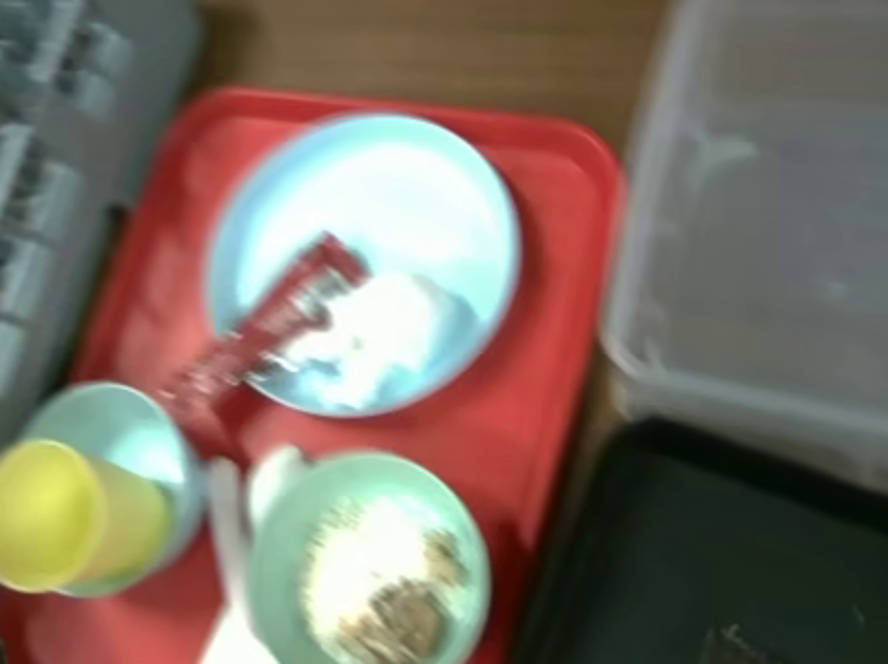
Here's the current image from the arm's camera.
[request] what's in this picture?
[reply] A blurry view of a red tray holding a pale round dish with a red packet and something white on it, a bowl of food scraps and a yellow cup in another bowl, with a clear plastic bin and a dark bin or tray alongside.
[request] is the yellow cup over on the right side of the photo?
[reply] No, it's on the left.
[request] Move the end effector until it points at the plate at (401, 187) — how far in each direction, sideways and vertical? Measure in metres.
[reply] right 0.029 and up 0.007
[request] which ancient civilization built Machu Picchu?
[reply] The Inca built Machu Picchu in the 15th century.
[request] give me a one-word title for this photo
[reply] Leftovers
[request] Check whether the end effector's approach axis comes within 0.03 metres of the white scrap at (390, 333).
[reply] no
